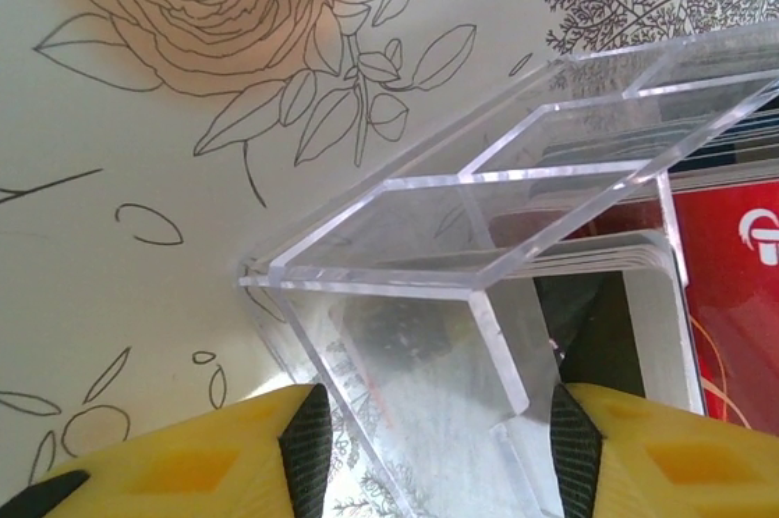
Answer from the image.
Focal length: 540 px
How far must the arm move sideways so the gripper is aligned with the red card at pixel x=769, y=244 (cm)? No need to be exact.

Right by 5 centimetres

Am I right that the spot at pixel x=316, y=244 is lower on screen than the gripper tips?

No

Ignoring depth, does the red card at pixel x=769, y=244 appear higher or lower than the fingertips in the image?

Higher

